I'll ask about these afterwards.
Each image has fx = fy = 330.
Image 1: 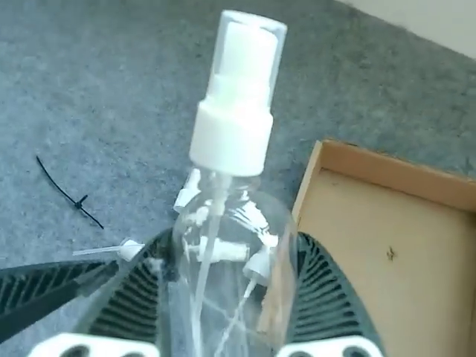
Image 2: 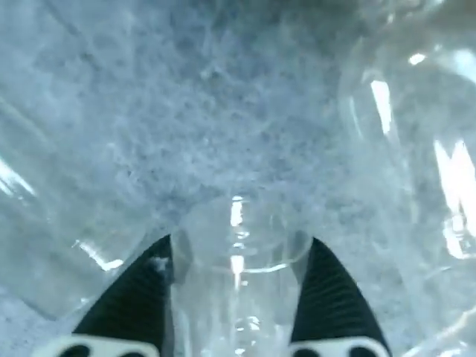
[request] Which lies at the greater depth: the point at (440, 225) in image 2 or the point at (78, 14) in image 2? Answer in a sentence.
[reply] Given the point at (440, 225) in image 2 and the point at (78, 14) in image 2, the farther one from the lens is the point at (440, 225) in image 2.
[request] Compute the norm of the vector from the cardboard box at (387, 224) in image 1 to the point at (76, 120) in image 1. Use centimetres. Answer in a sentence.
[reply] The straight-line distance between the cardboard box at (387, 224) in image 1 and the point at (76, 120) in image 1 is 31.0 cm.
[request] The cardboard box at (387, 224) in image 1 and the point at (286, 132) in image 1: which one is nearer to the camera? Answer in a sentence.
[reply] Of the point at (286, 132) in image 1 and the cardboard box at (387, 224) in image 1, the one nearer the lens is the cardboard box at (387, 224) in image 1.
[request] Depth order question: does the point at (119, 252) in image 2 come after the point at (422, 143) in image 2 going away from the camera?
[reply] yes
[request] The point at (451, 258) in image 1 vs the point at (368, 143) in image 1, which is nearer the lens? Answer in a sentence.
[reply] Between the point at (451, 258) in image 1 and the point at (368, 143) in image 1, the one more in the foreground is the point at (451, 258) in image 1.
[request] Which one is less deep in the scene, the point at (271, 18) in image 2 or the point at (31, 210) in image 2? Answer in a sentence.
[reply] Of the point at (271, 18) in image 2 and the point at (31, 210) in image 2, the one in front from the camera's view is the point at (271, 18) in image 2.
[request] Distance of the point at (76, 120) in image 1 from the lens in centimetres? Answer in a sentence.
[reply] The point at (76, 120) in image 1 has a depth from the camera of 34.0 cm.
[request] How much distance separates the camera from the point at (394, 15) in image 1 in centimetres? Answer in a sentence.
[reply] The point at (394, 15) in image 1 has a depth from the camera of 36.9 cm.
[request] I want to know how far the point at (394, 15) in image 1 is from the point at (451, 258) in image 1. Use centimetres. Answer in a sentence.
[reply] The direct distance between the point at (394, 15) in image 1 and the point at (451, 258) in image 1 works out to 26.3 cm.
